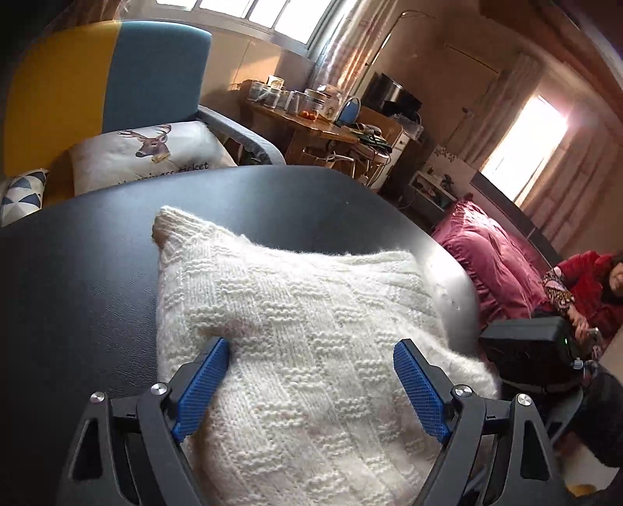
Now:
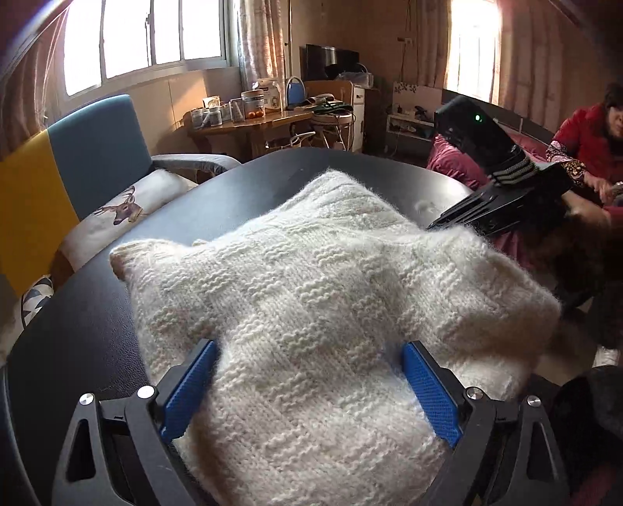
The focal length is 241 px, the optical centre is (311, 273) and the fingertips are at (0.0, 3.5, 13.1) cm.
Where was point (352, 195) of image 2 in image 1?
[417, 289]
